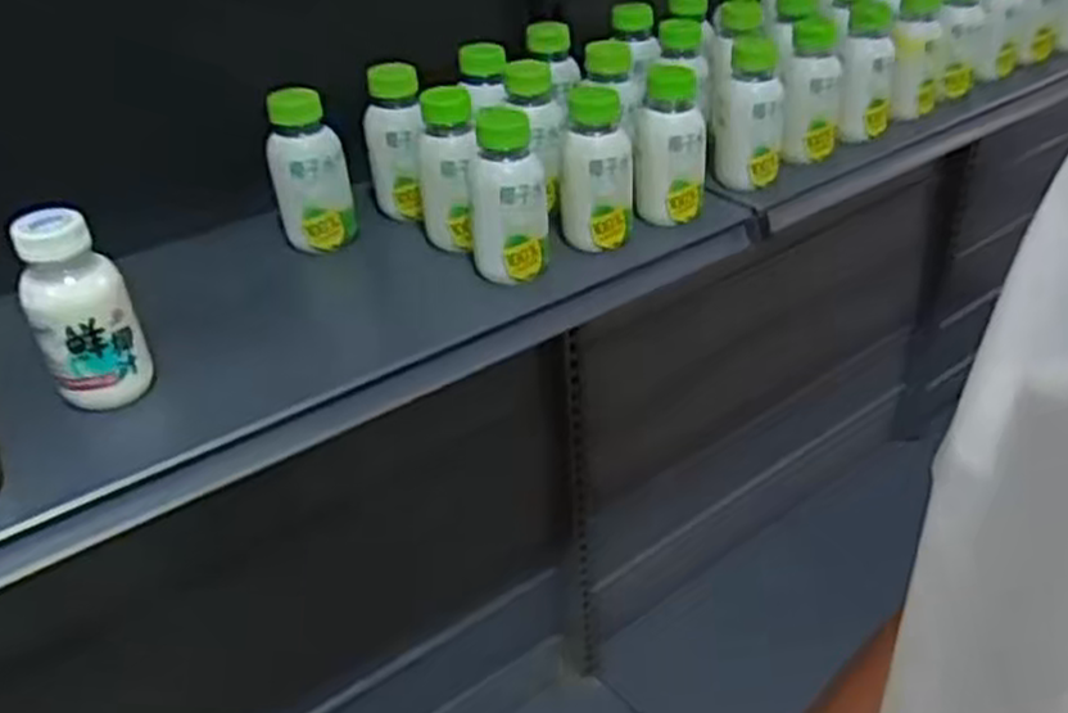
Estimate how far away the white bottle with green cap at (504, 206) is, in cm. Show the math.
Opposite edges: (504, 104), (514, 284)
Physical size ≈ 13.9 cm
Apparent size = √((514 - 504)² + (284 - 104)²) = 180 px
Focal length ≈ 990 px
Depth = focal length · physical size / apparent size = 990 · 13.9 / 180 = 76.5 cm
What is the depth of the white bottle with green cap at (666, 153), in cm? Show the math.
Opposite edges: (669, 61), (669, 227)
Physical size ≈ 14.2 cm
Apparent size = 227 - 61 = 166 px
Depth = focal length · physical size / apparent size = 990 · 14.2 / 166 = 84.7 cm
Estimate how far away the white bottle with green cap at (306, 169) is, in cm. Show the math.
Opposite edges: (289, 86), (326, 252)
Physical size ≈ 14.0 cm
Apparent size = √((326 - 289)² + (252 - 86)²) = 170 px
Depth = focal length · physical size / apparent size = 990 · 14.0 / 170 = 81.5 cm
